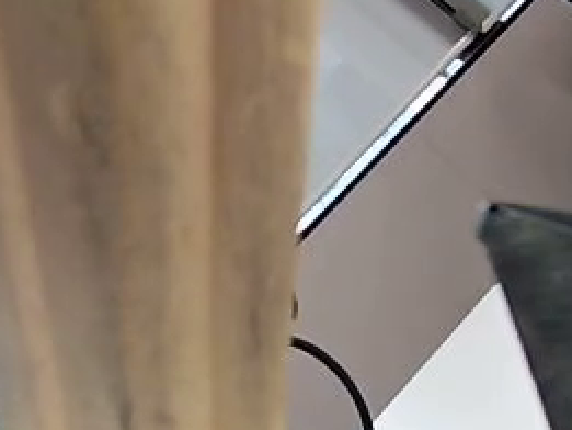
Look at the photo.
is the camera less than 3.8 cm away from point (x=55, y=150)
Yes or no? no
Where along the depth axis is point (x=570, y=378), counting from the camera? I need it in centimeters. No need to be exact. 8 cm
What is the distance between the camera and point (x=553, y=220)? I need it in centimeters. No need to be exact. 8 cm
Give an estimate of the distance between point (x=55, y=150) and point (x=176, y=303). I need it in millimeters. 18 mm
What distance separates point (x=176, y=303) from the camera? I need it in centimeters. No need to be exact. 6 cm
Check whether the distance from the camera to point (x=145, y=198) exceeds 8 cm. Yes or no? no
